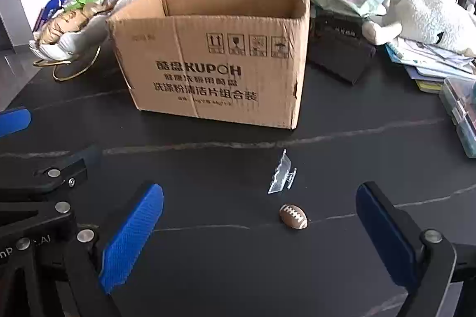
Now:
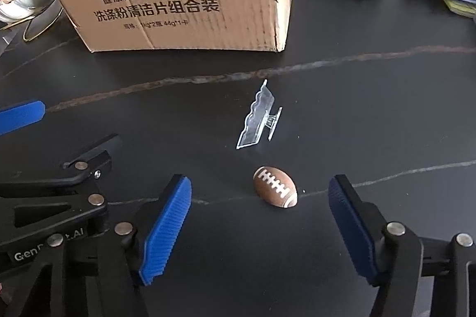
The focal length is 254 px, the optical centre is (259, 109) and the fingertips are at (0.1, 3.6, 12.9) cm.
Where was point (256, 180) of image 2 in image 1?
[282, 212]
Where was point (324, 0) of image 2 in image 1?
[323, 85]
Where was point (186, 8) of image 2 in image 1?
[232, 95]
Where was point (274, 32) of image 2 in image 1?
[291, 117]
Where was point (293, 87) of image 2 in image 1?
[302, 154]
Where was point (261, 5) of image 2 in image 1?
[285, 100]
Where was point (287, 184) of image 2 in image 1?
[301, 214]
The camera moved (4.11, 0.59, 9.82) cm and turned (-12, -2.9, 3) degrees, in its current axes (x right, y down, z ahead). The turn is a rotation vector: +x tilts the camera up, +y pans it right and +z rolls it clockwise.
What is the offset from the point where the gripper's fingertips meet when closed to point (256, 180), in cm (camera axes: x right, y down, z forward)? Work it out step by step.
Match in image 1: (282, 212)
Lens distortion: too large to triangulate
Depth ≈ 15.0 cm
Right of the camera = (x - centre x) × depth / focal length = (256 - 259) × 15.0 / 254 = -0.2 cm
Down from the camera = (y - centre y) × depth / focal length = (180 - 109) × 15.0 / 254 = 4.2 cm
Offset = (right, down, depth) - fingertips = (-0.2, 4.2, 15.0) - (0.1, 3.6, 12.9) = (-0.3, 0.6, 2.1) cm
Between the fingers? no
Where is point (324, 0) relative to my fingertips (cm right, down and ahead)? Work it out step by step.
Match in image 1: (323, 85)
Lens distortion: too large to triangulate
Depth ≈ 26.5 cm
Right of the camera ≈ 7.5 cm
Down from the camera ≈ -12.5 cm
Offset = (right, down, depth) - fingertips = (7.5, -12.5, 26.5) - (0.1, 3.6, 12.9) = (7.4, -16.1, 13.6) cm
Between the fingers? no
